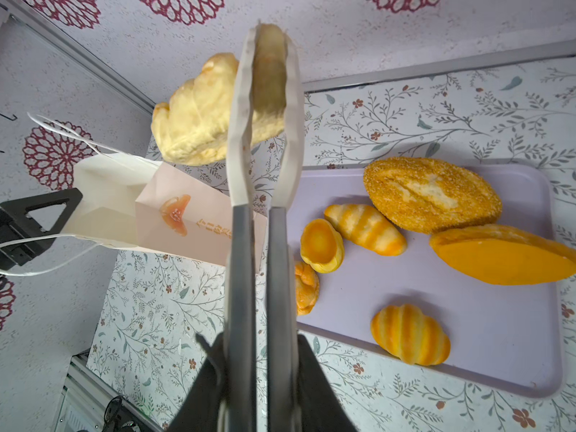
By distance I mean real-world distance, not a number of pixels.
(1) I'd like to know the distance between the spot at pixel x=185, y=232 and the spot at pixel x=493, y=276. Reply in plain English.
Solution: The direct distance between the spot at pixel x=185, y=232 and the spot at pixel x=493, y=276 works out to 390 millimeters.
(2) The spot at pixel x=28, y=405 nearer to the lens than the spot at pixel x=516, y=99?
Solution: no
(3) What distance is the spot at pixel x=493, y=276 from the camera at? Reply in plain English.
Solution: From the lens, the spot at pixel x=493, y=276 is about 329 millimeters away.
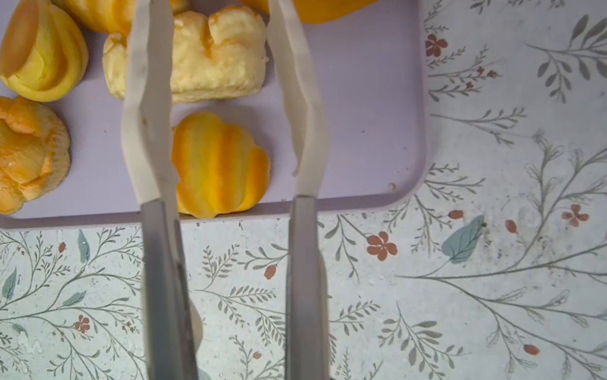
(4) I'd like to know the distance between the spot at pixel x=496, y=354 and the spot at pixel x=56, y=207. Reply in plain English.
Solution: The direct distance between the spot at pixel x=496, y=354 and the spot at pixel x=56, y=207 works out to 352 millimeters.
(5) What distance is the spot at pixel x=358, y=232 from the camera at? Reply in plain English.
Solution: From the lens, the spot at pixel x=358, y=232 is about 248 millimeters away.
